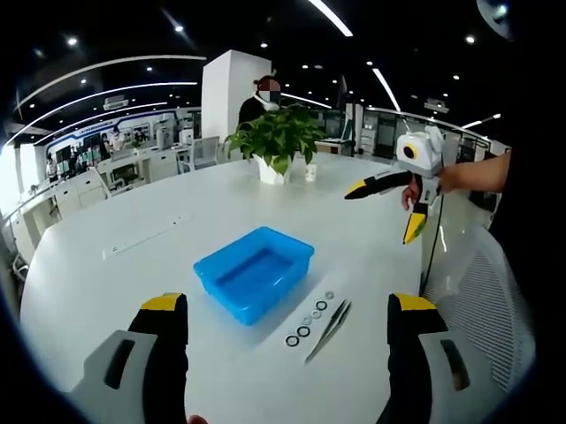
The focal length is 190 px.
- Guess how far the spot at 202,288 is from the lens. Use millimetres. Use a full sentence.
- The camera sees the spot at 202,288 at a depth of 274 millimetres.
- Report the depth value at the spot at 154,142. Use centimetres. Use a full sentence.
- Looking through the camera, the spot at 154,142 is about 422.6 centimetres away.
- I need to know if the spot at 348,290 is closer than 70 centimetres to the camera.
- Yes.
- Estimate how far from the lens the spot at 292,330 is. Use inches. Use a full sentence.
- In camera coordinates, the spot at 292,330 has a depth of 8.5 inches.
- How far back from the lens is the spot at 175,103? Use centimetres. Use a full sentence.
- From the viewpoint of this photo, the spot at 175,103 is 442.9 centimetres away.
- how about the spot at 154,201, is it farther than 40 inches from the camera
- No.
